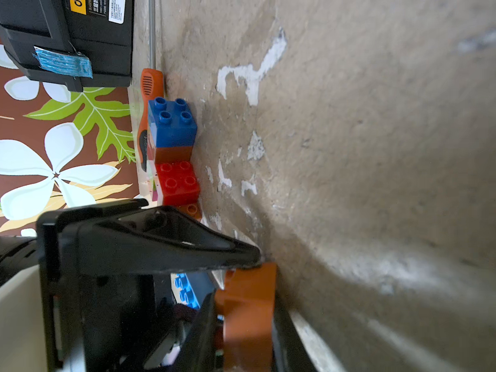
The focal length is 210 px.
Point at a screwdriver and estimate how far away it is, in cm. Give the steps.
Location: (152, 78)
Endpoints: (140, 85), (163, 86)
Apparent size = sqrt((163 - 140)**2 + (86 - 85)**2) = 23 px
Physical size ~ 2.4 cm
Distance from the camera = focal length * physical size / apparent size = 210 * 2.4 / 23 = 21.9 cm
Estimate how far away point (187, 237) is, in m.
0.13
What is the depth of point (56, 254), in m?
0.10
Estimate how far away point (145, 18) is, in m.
0.28
